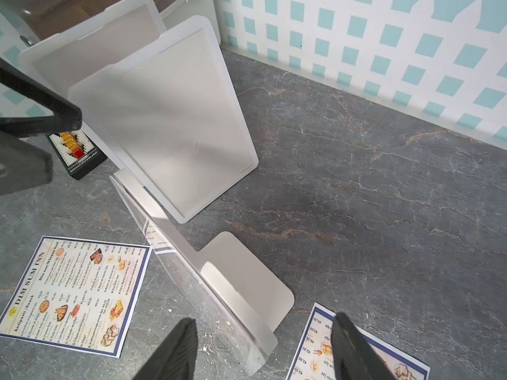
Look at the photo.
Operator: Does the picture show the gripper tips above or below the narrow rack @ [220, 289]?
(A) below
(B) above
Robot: A
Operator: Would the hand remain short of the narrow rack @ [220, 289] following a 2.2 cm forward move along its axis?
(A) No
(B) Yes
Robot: B
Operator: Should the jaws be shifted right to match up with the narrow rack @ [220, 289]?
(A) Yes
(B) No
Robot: B
